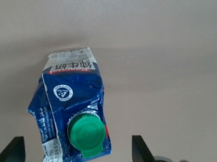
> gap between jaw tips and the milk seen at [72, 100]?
It measures 37 millimetres.
